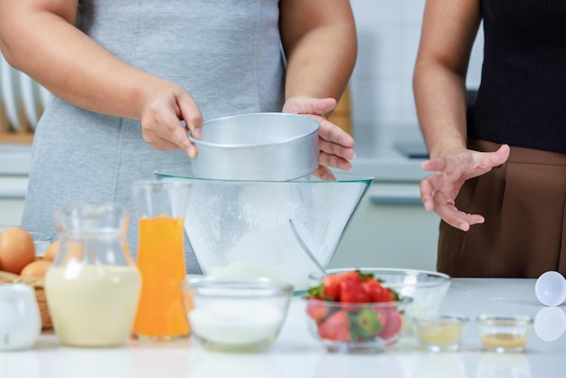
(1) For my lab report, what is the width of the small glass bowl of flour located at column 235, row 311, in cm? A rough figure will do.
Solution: 11
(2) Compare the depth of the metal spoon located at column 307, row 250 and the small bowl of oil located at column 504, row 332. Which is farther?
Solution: metal spoon
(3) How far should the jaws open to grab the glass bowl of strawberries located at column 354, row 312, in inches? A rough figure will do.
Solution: 4
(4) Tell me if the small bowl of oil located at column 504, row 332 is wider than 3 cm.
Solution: Yes.
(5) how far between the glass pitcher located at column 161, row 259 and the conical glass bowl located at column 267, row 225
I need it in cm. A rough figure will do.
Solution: 26
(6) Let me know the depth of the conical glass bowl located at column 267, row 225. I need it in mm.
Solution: 1877
